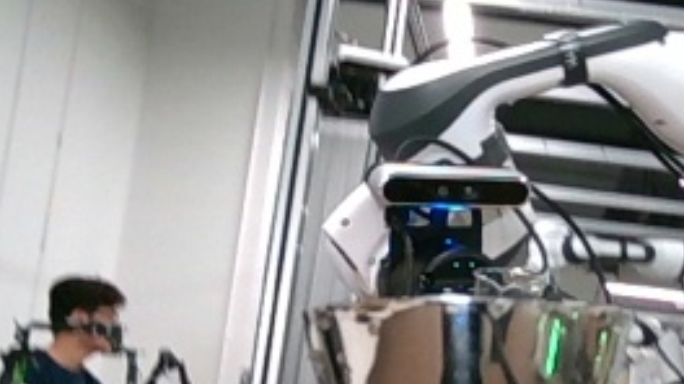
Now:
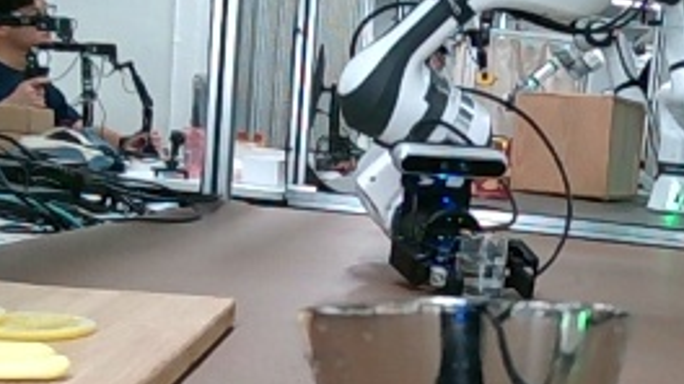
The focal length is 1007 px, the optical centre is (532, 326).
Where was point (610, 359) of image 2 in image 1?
moved
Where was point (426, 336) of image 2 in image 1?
moved
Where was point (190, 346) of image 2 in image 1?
out of view
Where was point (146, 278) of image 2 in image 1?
out of view
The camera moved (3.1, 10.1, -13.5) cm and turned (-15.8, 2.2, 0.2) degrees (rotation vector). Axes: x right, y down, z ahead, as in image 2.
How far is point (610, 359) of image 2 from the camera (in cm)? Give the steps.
Same point in image 1: it moved, so can't triangulate
Depth by eye ≈ 11.6 cm
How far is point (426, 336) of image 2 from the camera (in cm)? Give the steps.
Same point in image 1: it moved, so can't triangulate
Depth by eye ≈ 10.6 cm
